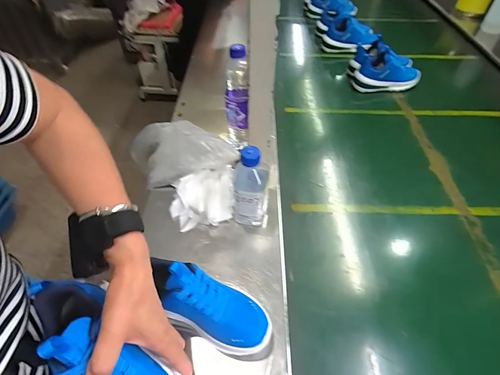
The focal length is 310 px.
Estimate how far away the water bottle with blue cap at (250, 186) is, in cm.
53.4
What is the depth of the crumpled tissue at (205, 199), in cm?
60.7
